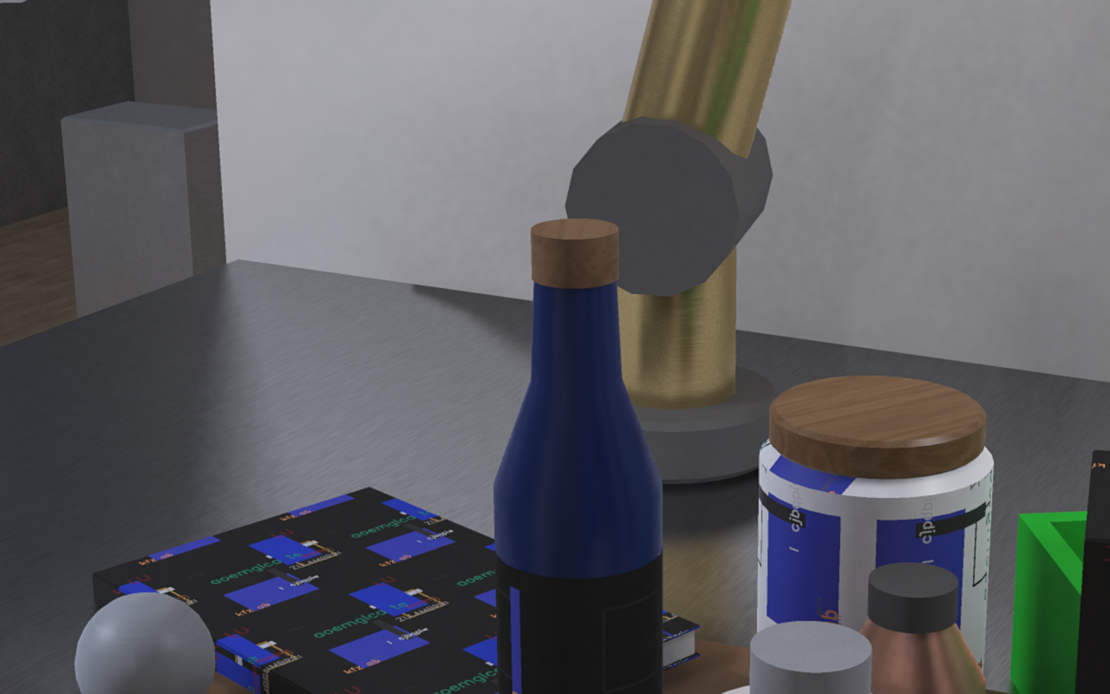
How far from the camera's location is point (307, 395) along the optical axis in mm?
1294

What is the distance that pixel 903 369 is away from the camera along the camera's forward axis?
4.344 ft

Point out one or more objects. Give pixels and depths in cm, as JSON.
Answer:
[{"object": "bottle", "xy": [577, 491], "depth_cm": 72.1}]

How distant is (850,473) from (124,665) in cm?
29.8

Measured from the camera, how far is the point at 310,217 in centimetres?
156.7

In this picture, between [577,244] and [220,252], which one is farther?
[220,252]

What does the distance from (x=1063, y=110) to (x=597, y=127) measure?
1.045 feet

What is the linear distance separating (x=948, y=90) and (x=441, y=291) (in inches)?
16.03

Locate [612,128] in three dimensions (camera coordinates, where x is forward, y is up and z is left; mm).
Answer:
(1120, 115, -30)

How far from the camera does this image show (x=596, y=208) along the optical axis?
43.74 inches

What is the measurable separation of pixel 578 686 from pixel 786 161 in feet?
2.238

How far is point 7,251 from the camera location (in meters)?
4.377

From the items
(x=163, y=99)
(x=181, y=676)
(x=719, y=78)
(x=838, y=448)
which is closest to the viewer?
(x=838, y=448)

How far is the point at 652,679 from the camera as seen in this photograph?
755 millimetres

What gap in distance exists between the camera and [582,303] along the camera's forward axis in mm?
715

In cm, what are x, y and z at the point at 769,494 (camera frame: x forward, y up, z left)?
(80.2, -5.6, -8.1)

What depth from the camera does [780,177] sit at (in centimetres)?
136.8

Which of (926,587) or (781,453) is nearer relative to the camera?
(926,587)
